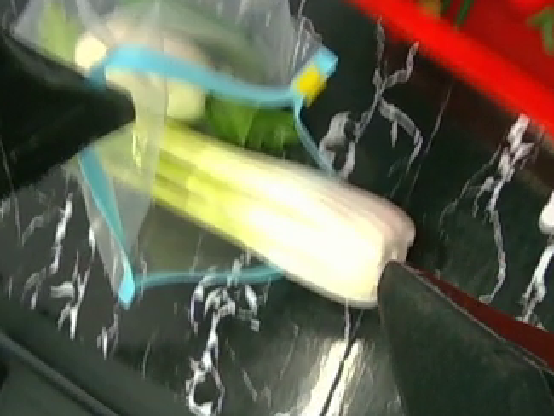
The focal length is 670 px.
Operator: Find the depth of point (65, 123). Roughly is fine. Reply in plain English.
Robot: The estimated depth of point (65, 123) from the camera is 12 in.
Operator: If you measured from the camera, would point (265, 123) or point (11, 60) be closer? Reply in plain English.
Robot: Between point (265, 123) and point (11, 60), the one closer to the camera is point (11, 60).
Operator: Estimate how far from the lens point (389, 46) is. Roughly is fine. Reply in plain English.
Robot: Point (389, 46) has a depth from the camera of 16 in.
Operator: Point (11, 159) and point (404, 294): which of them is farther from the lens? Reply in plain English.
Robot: For point (11, 159) versus point (404, 294), the deeper object is point (11, 159).
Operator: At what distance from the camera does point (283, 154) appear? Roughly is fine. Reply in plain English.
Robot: Point (283, 154) sits 17 in from the camera.
